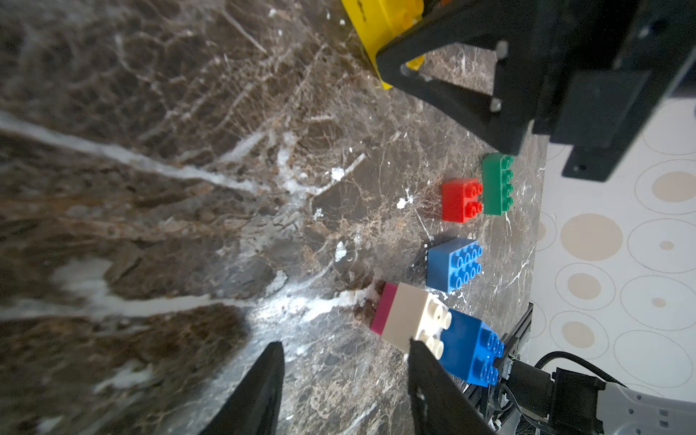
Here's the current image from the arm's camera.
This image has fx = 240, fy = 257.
Question: Could you estimate how far the spot at <620, 339> is from the camera?
Answer: 21.4 inches.

Question: Range to the spot at <263, 129>?
Answer: 3.9 inches.

Question: Give me the range from the camera to the spot at <371, 172>.
Answer: 5.8 inches.

